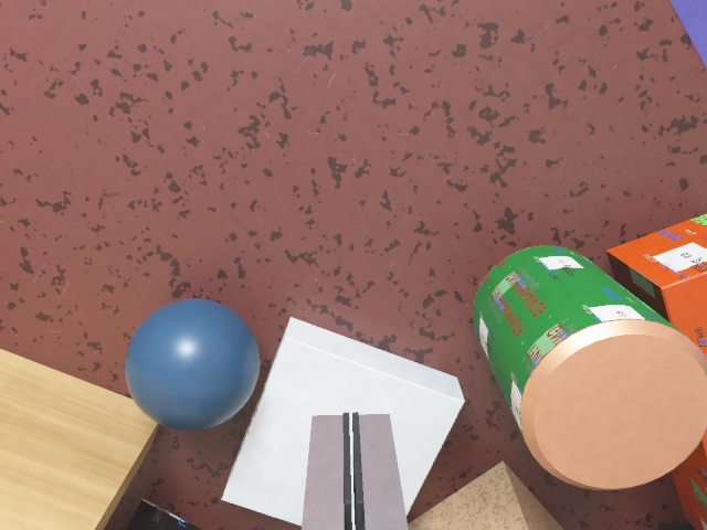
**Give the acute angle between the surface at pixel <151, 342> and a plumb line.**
40 deg

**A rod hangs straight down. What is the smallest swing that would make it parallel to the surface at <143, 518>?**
0 deg

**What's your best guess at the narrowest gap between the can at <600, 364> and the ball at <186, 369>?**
114 mm

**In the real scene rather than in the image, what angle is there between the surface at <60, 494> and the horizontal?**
90 deg

